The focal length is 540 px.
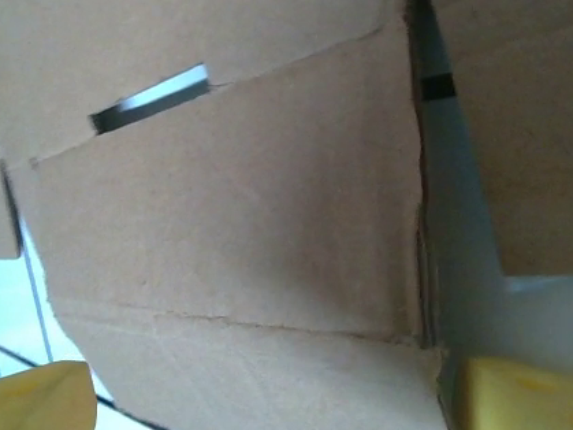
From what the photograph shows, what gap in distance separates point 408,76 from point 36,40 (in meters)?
0.15

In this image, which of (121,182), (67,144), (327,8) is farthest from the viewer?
(67,144)

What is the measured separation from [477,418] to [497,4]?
0.06 metres

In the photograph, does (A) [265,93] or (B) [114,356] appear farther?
(B) [114,356]

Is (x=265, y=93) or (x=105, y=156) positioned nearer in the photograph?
(x=265, y=93)

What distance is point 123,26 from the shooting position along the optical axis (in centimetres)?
14.7

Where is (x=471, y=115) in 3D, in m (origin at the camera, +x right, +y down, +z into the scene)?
(0.030, -0.016, 0.088)

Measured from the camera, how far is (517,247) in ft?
0.29

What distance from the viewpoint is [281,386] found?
0.423 feet

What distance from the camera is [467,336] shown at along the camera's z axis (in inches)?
3.95

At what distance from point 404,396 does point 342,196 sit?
0.129 feet

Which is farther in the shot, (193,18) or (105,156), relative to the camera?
(105,156)

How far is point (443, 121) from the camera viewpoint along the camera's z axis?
3.68 inches

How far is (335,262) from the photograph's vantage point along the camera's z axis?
0.11m

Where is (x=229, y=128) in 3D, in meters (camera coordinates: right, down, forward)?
(-0.013, -0.020, 0.124)

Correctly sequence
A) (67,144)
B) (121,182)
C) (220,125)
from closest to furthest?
(220,125), (121,182), (67,144)

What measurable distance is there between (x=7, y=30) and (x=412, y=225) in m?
0.18

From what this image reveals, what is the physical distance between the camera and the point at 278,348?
126 mm

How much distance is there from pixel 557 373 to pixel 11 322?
11.04 inches

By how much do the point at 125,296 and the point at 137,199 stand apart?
0.03m

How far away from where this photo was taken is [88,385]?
0.09m

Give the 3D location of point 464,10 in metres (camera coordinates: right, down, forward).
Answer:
(0.028, -0.032, 0.084)

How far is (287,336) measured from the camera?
0.403 feet
